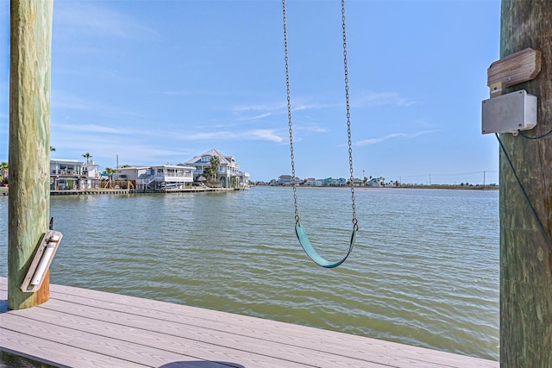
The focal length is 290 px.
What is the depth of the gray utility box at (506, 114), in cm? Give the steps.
Opposite edges: (481, 112), (537, 112)
Real span ≈ 20.1 cm
Span in the image = 537 - 481 = 56 px
Depth = focal length * real span / span in the image = 290 * 20.1 / 56 = 104.1 cm
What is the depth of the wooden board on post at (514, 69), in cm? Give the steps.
Opposite edges: (487, 82), (541, 58)
Real span ≈ 21.8 cm
Span in the image = sqrt((541 - 487)^2 + (82 - 58)^2) = 59 px
Depth = focal length * real span / span in the image = 290 * 21.8 / 59 = 107.2 cm
